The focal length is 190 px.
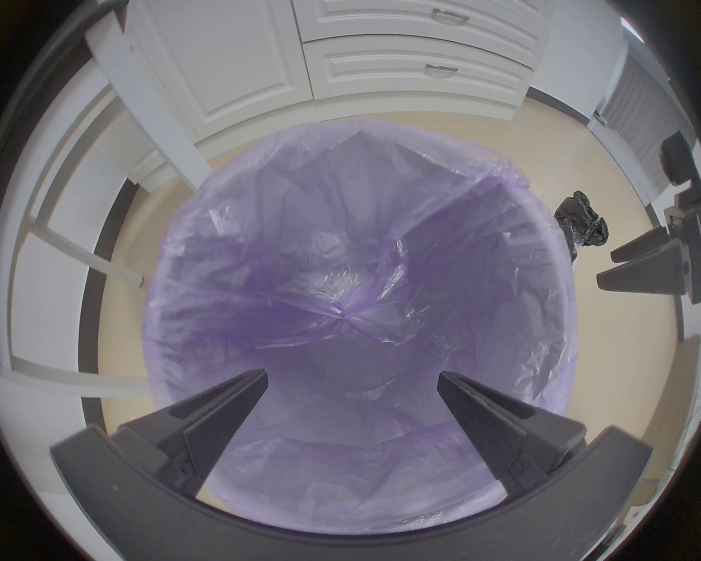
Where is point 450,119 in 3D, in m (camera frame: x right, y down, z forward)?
(0.349, -0.559, 0.478)

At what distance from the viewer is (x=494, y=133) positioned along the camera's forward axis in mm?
450

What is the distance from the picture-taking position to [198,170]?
13.7 cm

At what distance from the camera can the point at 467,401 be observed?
0.061 metres

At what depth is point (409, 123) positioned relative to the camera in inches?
18.82

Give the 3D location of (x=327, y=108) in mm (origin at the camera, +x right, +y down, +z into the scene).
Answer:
(-72, -554, 470)

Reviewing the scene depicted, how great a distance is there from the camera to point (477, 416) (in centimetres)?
5.3

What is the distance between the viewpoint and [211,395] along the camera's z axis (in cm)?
5.6

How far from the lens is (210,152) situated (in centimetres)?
50.0

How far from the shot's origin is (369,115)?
1.657 ft

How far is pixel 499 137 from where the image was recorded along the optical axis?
1.449 ft

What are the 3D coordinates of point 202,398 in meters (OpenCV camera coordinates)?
(-0.054, 0.043, 0.051)
